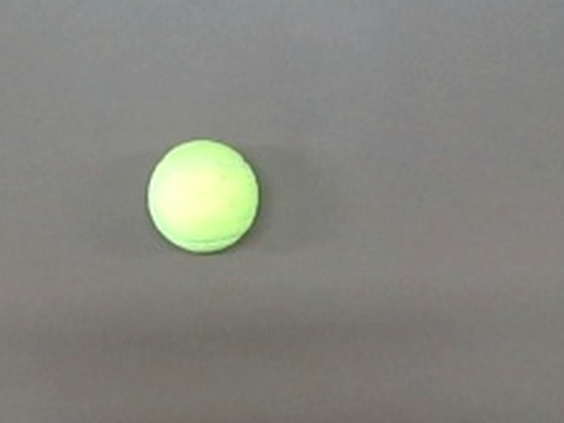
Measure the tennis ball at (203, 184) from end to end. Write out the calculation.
Real span ~ 6.5 cm
Edges: (203, 141), (203, 251)
Span in pixels = 251 - 141 = 110 px
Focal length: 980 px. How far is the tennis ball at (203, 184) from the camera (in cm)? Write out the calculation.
Distance = focal length * real span / span in pixels = 980 * 6.5 / 110 = 57.9 cm
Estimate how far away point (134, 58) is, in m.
0.591
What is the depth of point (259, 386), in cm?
63.5
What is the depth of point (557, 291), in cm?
61.0
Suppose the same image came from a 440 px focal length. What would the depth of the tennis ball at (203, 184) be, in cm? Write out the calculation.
Distance = focal length * real span / span in pixels = 440 * 6.5 / 110 = 26.0 cm
